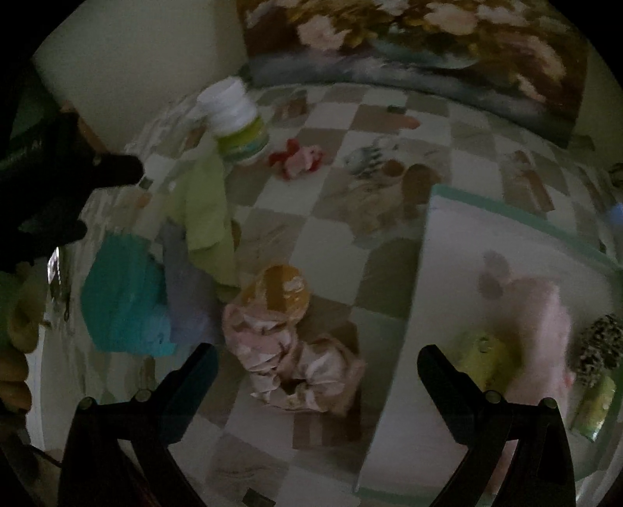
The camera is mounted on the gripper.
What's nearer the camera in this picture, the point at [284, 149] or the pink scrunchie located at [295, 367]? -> the pink scrunchie located at [295, 367]
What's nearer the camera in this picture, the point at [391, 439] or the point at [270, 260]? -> the point at [391, 439]
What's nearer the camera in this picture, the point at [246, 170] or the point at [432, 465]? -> the point at [432, 465]
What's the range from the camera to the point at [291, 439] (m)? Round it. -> 0.15 m
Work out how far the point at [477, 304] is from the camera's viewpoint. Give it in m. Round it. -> 0.15 m
